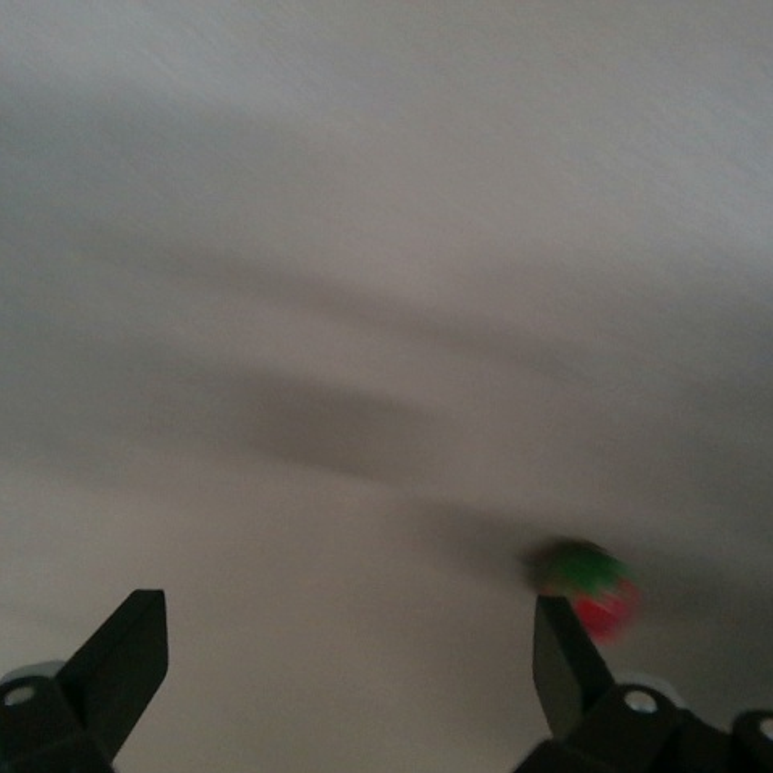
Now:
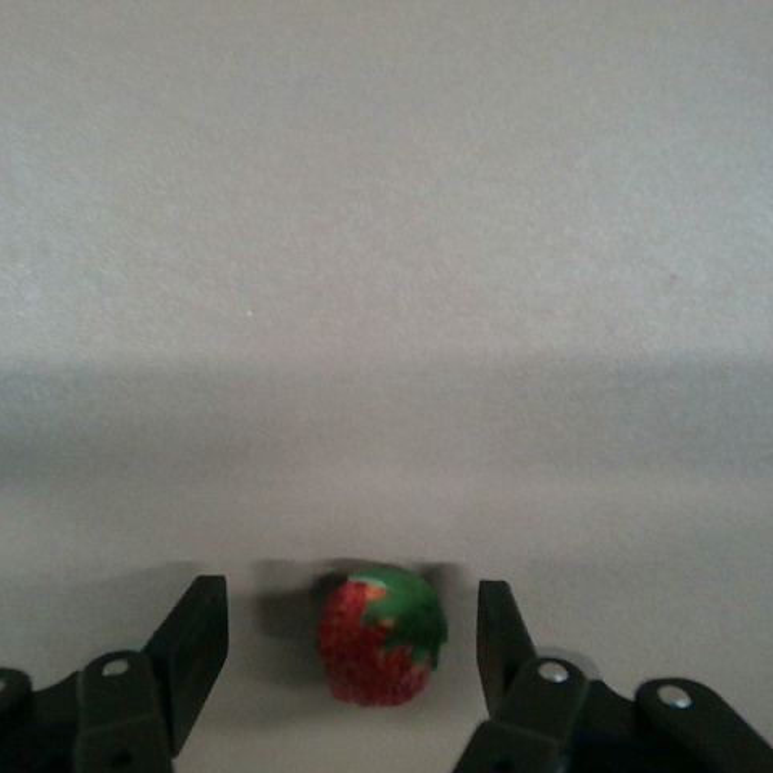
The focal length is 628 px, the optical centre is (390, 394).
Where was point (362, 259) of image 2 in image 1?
out of view
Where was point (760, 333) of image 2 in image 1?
out of view
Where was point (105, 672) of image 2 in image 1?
on the gripper
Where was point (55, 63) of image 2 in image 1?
out of view
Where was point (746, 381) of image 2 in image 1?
out of view
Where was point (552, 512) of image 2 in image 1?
out of view
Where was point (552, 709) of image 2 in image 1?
on the gripper
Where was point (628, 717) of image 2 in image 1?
on the gripper
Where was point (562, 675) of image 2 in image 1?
on the gripper
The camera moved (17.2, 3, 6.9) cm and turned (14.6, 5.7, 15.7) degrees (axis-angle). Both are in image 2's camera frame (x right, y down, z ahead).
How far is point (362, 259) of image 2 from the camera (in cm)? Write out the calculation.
In image 1: out of view, so can't triangulate
Depth by eye: about 15.7 cm
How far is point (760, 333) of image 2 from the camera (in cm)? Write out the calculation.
In image 1: out of view, so can't triangulate
Depth by eye: about 16.5 cm
